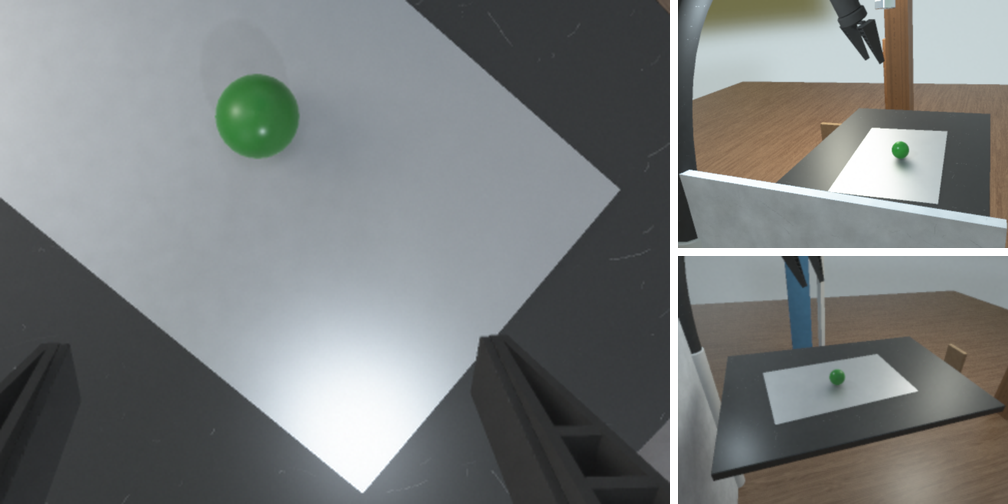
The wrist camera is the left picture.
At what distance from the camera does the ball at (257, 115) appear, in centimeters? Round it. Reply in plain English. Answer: 39 cm from the camera.
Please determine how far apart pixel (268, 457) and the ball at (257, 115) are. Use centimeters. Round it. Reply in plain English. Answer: 25 cm
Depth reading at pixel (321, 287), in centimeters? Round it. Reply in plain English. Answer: It's about 47 cm away.
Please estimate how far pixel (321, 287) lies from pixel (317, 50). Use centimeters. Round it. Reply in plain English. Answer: About 17 cm, straight-line.
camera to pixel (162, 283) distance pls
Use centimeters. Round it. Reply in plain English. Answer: Maybe 46 cm.
